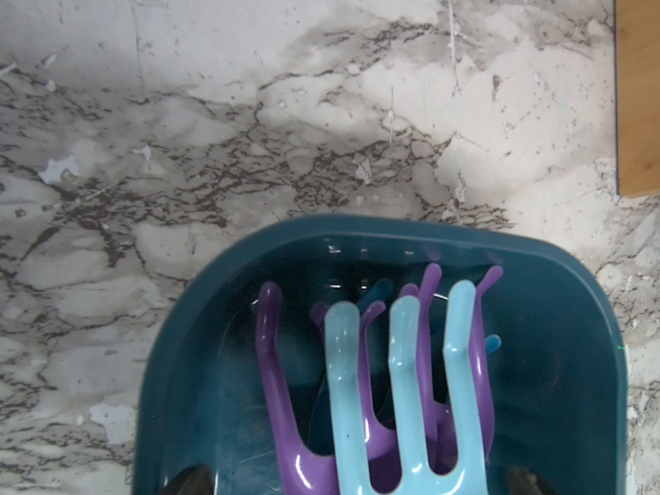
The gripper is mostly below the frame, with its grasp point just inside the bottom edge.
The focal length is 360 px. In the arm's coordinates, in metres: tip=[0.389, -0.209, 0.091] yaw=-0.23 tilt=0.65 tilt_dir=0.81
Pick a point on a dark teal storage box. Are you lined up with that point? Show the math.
Dark teal storage box: at (562, 343)
Where the gripper would land if lowered vertically: (336, 462)
Error right in the image ≈ 0.097 m
Error up in the image ≈ 0.029 m
Image right, in the arm's axes = (cos(yaw), sin(yaw)) = (cos(-0.23), sin(-0.23)) = (0.974, -0.228)
Image up, in the arm's axes = (-sin(yaw), cos(yaw)) = (0.228, 0.974)
Move = error right × image right + error up × image up = 0.097 × (0.974, -0.228) + 0.029 × (0.228, 0.974) = (0.101, 0.006) m
New position = tip + move = (0.389, -0.209) + (0.101, 0.006) = (0.490, -0.203) m
Length of the move = √(0.101² + 0.006²) = 0.101 m
Lined up (within 0.02 m)? 0.101 ≥ 0.02, so no
